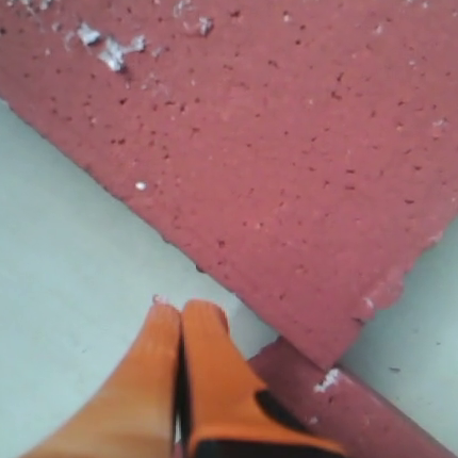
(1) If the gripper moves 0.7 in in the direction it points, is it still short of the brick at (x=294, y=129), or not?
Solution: Yep.
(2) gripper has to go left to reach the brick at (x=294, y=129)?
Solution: Nope.
